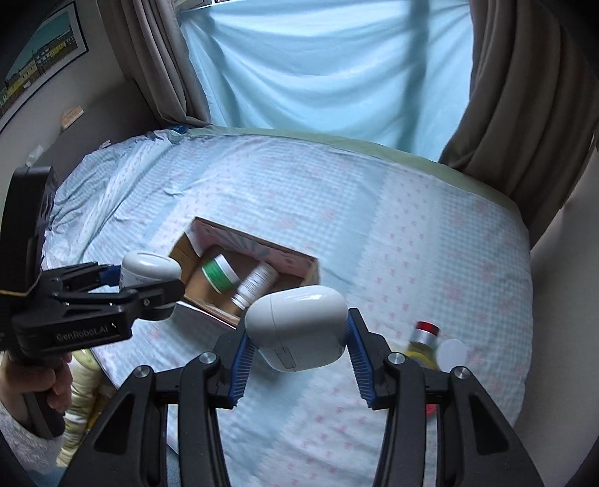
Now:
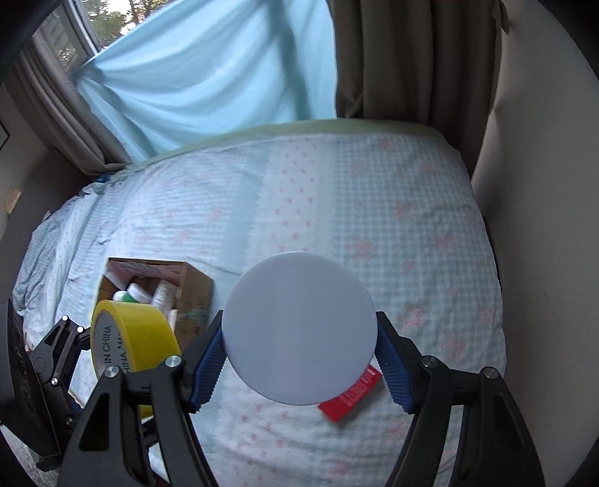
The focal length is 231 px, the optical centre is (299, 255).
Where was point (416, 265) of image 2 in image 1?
[487, 317]
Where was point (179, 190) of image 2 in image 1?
[283, 174]
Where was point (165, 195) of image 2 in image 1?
[265, 173]
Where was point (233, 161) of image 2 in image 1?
[348, 169]
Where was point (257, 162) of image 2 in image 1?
[373, 179]
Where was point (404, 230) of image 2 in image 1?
[484, 287]
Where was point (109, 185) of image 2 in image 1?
[188, 138]
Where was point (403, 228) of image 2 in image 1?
[484, 285]
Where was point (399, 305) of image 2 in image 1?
[470, 346]
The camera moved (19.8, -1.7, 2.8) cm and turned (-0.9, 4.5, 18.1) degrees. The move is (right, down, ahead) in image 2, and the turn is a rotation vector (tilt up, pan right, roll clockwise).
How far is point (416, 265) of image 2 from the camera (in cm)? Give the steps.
In image 1: (487, 317)
Lens distortion: too large to triangulate
Depth ≈ 37.5 cm
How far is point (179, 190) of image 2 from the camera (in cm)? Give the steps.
In image 1: (283, 174)
Lens distortion: too large to triangulate
Depth ≈ 62.6 cm
